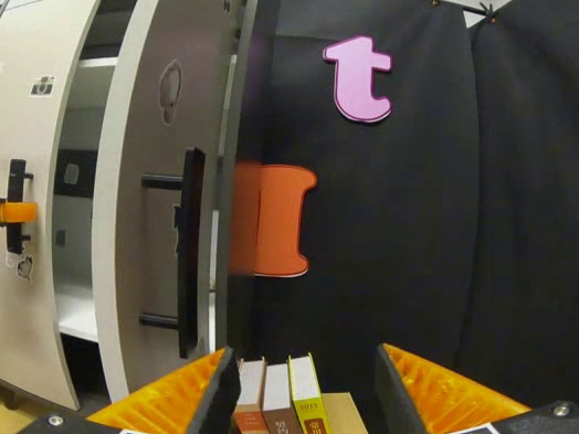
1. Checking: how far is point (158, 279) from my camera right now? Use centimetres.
The camera is 24.3 centimetres from point (158, 279).
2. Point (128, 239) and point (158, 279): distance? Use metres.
That's roughly 0.065 metres.
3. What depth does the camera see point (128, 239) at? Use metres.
Maybe 0.190 metres.
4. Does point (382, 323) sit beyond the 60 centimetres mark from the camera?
Yes.
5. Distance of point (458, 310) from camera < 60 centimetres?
No.
